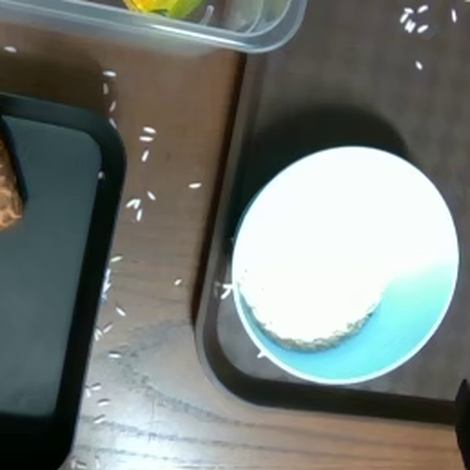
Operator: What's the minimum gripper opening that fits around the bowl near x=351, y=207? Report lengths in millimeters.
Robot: 116 millimeters.
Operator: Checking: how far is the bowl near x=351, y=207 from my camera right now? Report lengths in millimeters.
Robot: 321 millimeters.
